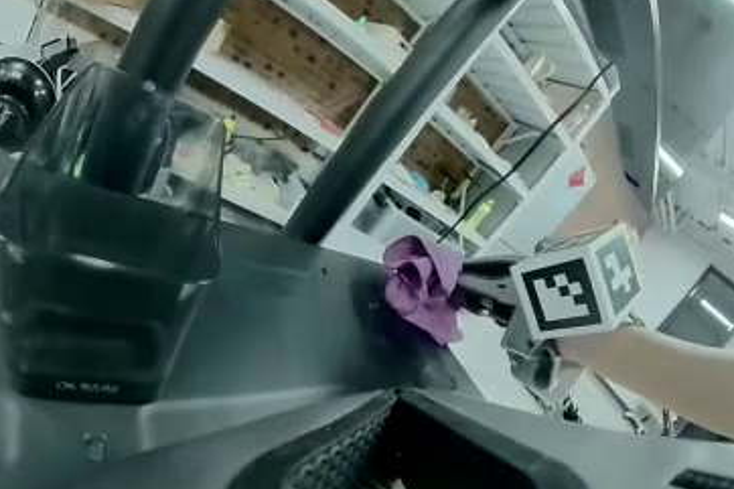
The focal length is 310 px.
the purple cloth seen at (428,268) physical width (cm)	7.7
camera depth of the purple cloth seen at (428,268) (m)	0.313
